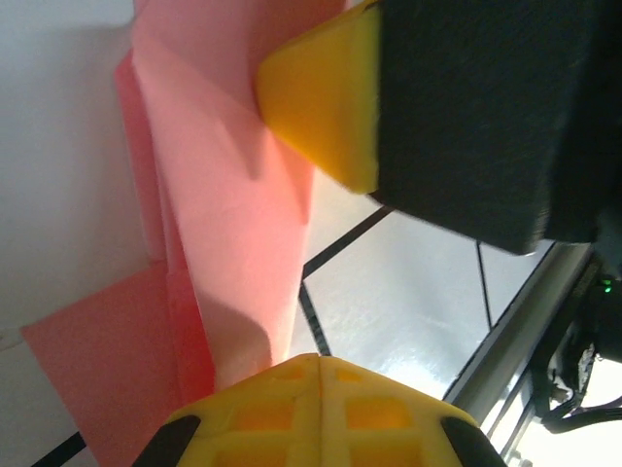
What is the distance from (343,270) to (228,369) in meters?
0.046

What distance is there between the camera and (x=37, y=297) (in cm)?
7.0

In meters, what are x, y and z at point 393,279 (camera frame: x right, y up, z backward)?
(0.031, -0.016, -0.142)

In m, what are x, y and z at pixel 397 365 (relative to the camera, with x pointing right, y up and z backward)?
(0.035, -0.051, -0.150)

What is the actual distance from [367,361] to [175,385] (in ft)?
0.234

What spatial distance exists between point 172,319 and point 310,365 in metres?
0.033

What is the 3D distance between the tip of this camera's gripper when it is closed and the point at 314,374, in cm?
1.5

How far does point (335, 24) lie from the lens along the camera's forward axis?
7.1 cm

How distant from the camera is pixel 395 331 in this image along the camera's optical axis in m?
0.146

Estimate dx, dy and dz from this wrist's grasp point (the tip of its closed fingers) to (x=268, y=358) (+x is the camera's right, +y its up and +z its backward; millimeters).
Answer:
(-13, 0, -13)

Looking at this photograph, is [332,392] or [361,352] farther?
[361,352]

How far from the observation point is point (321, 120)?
8.1 centimetres

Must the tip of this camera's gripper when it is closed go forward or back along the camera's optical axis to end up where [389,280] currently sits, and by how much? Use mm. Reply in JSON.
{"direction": "forward", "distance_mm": 46}

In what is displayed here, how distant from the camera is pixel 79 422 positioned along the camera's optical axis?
0.253 ft

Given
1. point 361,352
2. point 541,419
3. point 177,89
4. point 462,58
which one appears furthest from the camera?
point 541,419

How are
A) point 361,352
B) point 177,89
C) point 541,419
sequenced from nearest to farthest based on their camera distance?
point 177,89, point 361,352, point 541,419

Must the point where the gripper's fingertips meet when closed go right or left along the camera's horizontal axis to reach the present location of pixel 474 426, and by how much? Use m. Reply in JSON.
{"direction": "right", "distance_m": 0.026}

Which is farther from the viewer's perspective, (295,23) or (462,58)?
(295,23)

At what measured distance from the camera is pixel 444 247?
163 millimetres

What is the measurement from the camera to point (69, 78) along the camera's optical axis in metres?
0.070

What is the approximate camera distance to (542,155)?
6.7 cm

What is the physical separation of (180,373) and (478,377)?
0.549ft

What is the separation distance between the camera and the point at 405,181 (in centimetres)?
7.6

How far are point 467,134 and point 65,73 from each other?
7.4 centimetres

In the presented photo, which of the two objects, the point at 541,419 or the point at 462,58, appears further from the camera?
the point at 541,419

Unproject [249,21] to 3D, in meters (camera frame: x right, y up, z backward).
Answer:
(-0.014, 0.051, -0.091)

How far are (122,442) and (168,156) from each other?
0.063 metres
